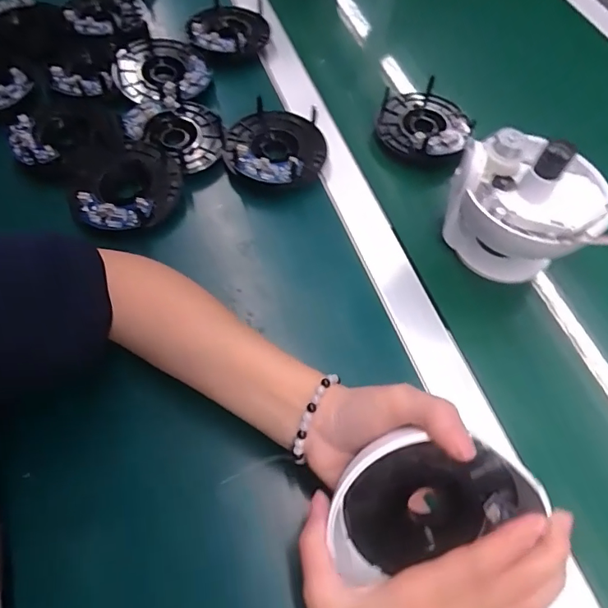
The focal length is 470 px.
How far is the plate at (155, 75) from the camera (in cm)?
52.3
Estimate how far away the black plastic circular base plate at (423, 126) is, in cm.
50.5
